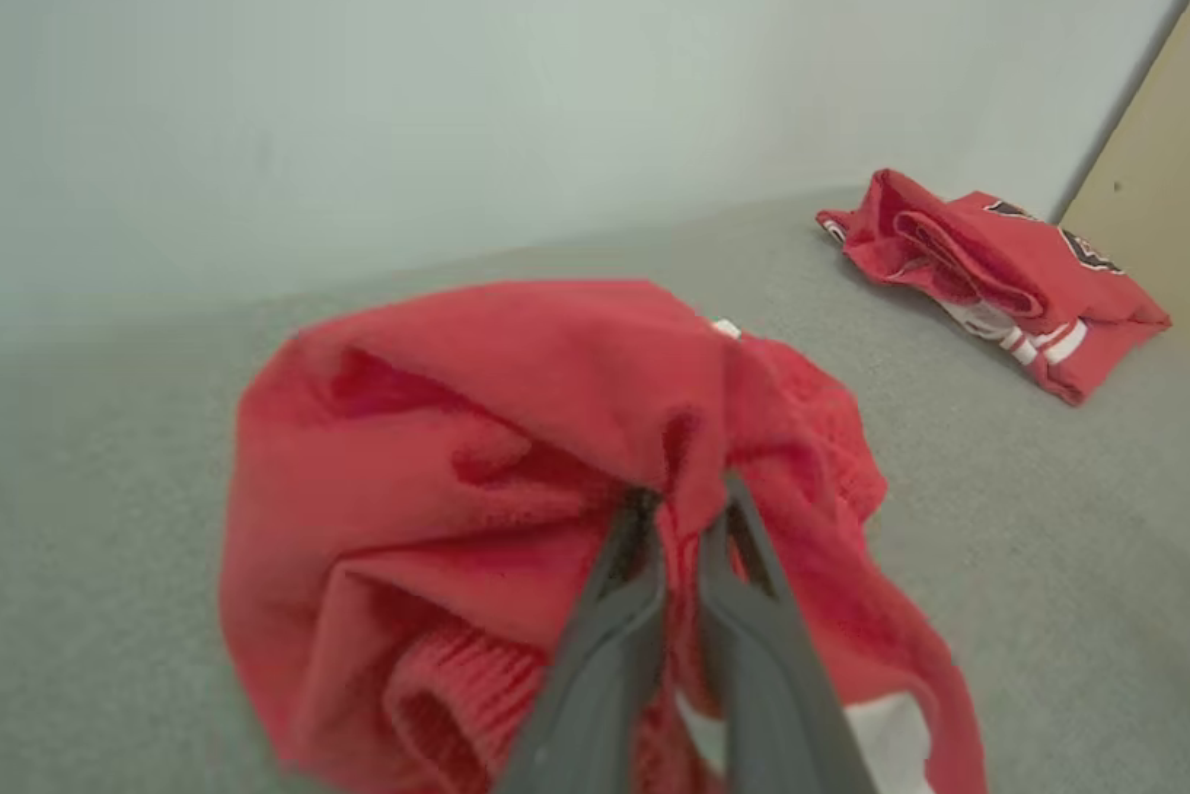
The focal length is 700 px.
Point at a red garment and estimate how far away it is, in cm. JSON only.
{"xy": [1017, 278], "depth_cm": 37.3}
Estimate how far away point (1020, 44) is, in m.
0.826
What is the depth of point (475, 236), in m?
0.508
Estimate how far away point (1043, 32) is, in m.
0.840
